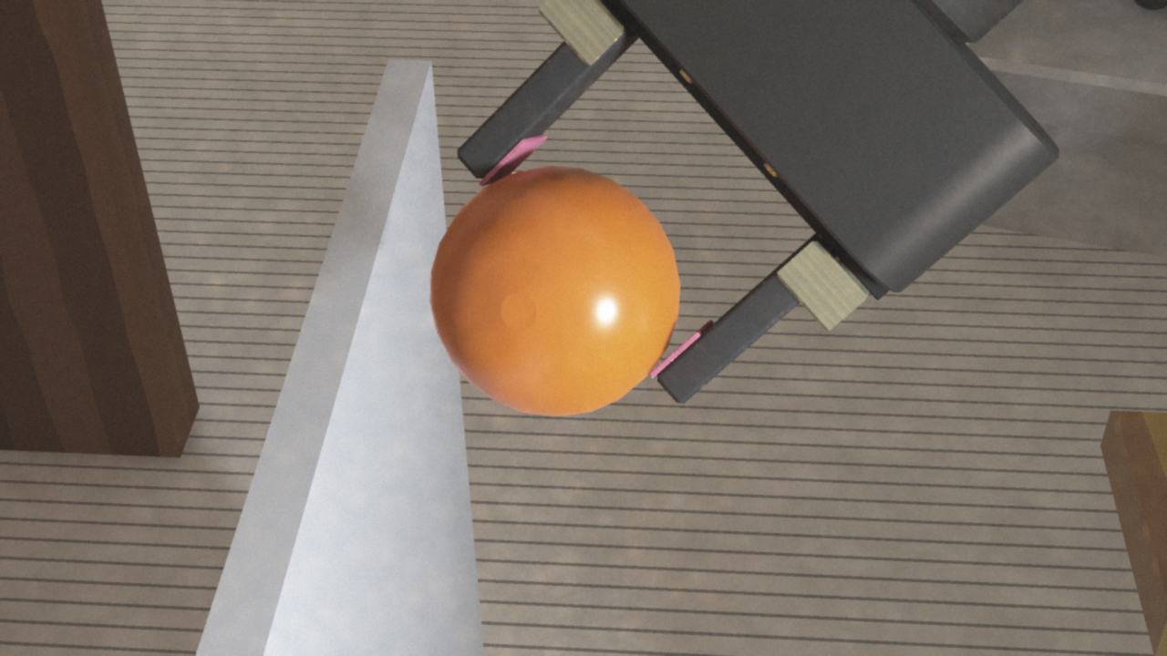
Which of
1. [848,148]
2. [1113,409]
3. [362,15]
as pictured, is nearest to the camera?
[848,148]

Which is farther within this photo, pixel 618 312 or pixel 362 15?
pixel 362 15

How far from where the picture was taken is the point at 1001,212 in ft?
6.375

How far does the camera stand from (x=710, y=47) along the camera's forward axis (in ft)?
1.335

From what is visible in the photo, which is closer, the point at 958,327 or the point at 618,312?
the point at 618,312

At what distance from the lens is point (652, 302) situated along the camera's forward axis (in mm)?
427

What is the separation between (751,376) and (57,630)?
77.7 centimetres

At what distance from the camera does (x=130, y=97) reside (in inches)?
86.77

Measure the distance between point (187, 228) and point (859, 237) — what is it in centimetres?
166.7

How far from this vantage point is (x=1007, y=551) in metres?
1.539

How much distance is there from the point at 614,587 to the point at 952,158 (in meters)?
1.157

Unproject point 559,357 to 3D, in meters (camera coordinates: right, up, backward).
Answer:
(-0.007, -0.008, -0.421)

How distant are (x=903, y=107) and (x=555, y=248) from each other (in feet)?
0.324

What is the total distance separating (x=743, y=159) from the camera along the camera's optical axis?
206.6cm

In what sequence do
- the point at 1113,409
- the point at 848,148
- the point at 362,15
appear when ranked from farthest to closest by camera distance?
the point at 362,15
the point at 1113,409
the point at 848,148

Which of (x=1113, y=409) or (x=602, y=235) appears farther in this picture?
(x=1113, y=409)

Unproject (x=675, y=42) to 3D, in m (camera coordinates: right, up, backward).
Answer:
(0.024, 0.076, -0.409)

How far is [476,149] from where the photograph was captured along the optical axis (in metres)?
0.444

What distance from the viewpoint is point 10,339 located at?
61.14 inches

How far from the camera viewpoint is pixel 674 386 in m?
0.440

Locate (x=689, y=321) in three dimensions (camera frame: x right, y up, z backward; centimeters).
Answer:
(12.5, 0.8, -181.4)

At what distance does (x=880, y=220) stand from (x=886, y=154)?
17mm

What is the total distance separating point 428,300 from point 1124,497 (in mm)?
362
